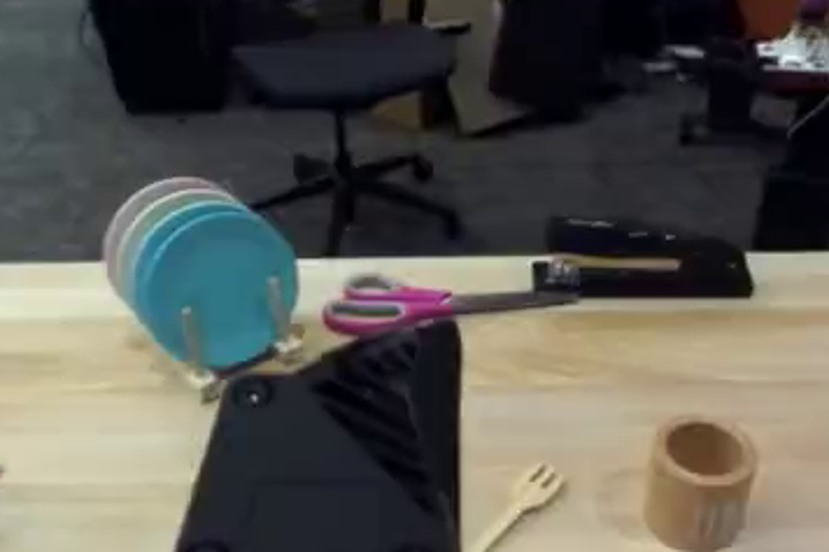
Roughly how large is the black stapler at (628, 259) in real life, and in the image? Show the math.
Physical size ≈ 16.1 cm
Endpoints: (553, 255), (746, 267)
Size in the image = √((746 − 553)² + (267 − 255)²) = 193 px
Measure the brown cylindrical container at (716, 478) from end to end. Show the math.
Physical size ≈ 7.5 cm
Endpoints: (683, 547), (713, 423)
Size in the image = √((713 − 683)² + (547 − 423)²) = 128 px
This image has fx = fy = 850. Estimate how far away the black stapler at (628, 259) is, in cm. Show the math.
Depth = focal length × physical size / size in the image = 850 × 16.1 / 193 = 70.9 cm
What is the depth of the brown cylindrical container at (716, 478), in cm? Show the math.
Depth = focal length × physical size / size in the image = 850 × 7.5 / 128 = 49.8 cm
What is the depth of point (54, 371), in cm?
63.6
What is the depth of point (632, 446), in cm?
57.1
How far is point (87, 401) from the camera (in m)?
0.609
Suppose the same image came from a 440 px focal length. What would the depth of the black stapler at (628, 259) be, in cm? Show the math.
Depth = focal length × physical size / size in the image = 440 × 16.1 / 193 = 36.7 cm
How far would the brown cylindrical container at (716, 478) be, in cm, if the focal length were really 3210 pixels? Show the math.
Depth = focal length × physical size / size in the image = 3210 × 7.5 / 128 = 188.1 cm
